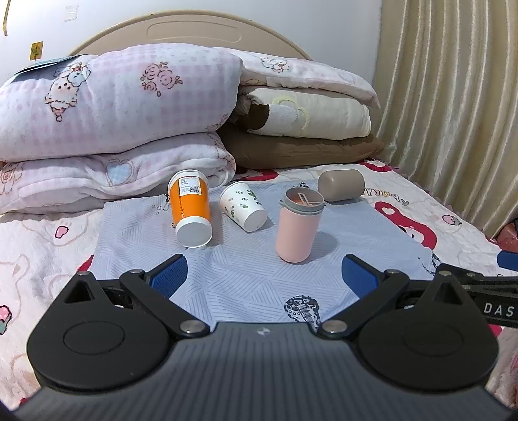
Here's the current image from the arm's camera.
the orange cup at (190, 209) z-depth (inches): 15.0
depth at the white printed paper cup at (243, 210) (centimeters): 43.0
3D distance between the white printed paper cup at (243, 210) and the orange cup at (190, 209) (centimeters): 9.6
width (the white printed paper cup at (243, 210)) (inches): 2.6
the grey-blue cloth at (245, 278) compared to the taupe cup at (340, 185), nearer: grey-blue cloth
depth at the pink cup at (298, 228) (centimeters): 34.9
